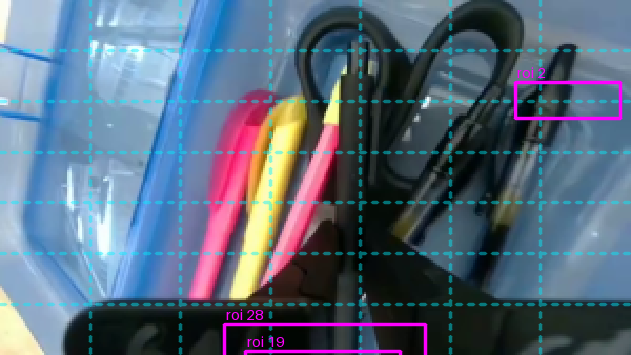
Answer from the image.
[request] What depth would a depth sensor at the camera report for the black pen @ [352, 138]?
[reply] 9.1 cm
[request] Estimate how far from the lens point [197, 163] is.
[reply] 14.3 cm
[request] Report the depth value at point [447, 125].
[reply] 10.2 cm
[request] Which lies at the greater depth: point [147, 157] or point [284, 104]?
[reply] point [147, 157]
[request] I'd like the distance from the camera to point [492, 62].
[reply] 9.7 cm
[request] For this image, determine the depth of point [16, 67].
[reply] 17.0 cm
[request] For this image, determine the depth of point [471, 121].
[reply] 8.9 cm
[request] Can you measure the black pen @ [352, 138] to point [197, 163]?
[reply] 8.2 cm
